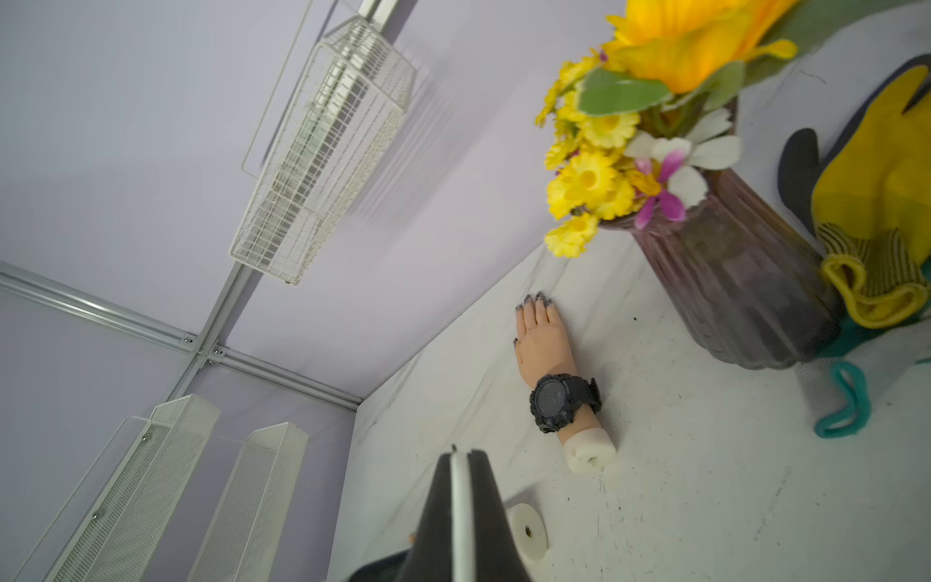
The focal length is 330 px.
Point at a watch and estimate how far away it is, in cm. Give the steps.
Pixel: (561, 400)
Endpoints: (532, 413), (595, 382)
Span in the image = √((595 − 532)² + (413 − 382)²) = 70 px
Real span ≈ 7.7 cm
Depth = focal length × real span / span in the image = 330 × 7.7 / 70 = 36.3 cm
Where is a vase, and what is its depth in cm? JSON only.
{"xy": [746, 292], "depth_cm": 21.8}
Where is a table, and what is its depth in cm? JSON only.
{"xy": [706, 479], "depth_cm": 27.0}
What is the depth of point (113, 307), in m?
0.667
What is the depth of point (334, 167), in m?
0.481
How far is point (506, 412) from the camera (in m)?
0.474
